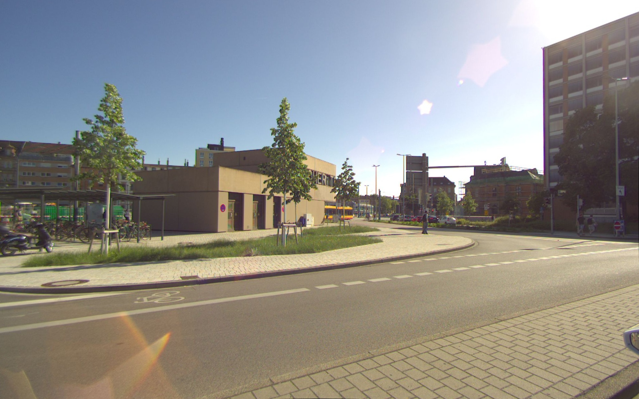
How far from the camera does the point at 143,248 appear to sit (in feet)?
37.1

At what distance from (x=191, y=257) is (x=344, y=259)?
4882 mm

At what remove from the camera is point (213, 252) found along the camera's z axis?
37.5ft

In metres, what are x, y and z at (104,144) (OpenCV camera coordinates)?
(-7.14, -1.80, 10.76)

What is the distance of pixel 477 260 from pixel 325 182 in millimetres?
32248

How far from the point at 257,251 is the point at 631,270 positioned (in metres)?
10.4

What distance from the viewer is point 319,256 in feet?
33.4

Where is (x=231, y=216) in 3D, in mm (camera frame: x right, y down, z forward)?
(-6947, 1048, 25138)

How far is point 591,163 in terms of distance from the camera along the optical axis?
42128mm

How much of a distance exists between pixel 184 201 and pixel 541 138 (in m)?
78.9

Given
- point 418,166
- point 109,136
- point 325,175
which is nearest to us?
point 109,136

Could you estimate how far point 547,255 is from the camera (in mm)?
10778

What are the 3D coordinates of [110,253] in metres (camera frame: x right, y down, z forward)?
(-6.86, 1.59, 10.62)

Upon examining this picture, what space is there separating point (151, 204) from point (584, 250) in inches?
1064

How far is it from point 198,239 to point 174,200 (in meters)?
8.41

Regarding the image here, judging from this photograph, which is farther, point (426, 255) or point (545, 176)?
point (545, 176)

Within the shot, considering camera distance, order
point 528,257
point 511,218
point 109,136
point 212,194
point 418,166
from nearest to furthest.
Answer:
point 528,257, point 109,136, point 212,194, point 418,166, point 511,218

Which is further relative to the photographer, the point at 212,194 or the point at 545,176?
the point at 545,176

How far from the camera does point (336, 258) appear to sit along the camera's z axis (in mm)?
9867

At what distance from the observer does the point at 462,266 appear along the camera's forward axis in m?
8.83

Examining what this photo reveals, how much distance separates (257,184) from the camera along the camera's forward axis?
27.5m

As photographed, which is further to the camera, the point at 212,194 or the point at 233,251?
the point at 212,194

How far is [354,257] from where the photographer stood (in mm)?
9859
